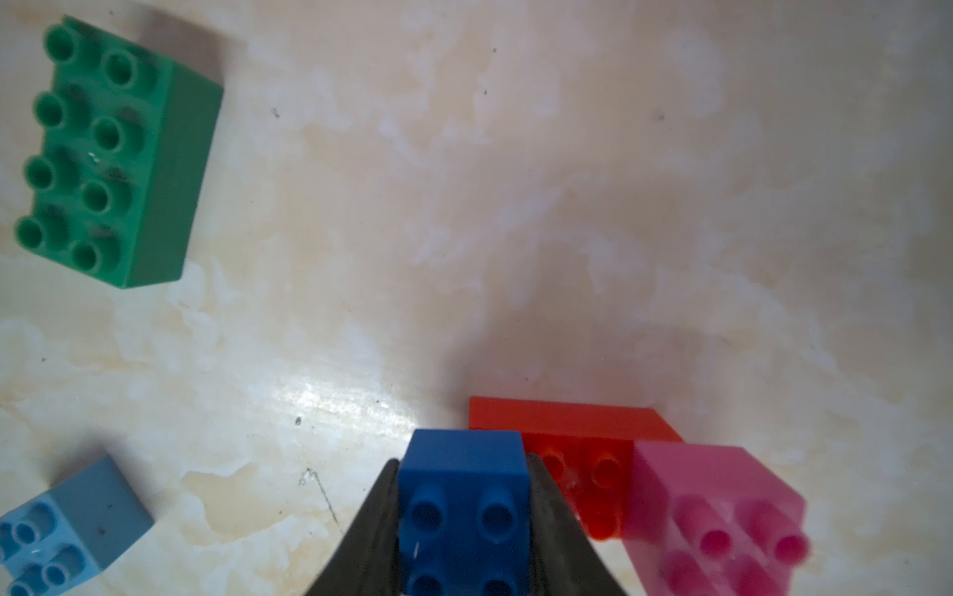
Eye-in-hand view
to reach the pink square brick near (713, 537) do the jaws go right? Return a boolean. true
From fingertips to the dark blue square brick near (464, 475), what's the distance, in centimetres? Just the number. 2.5
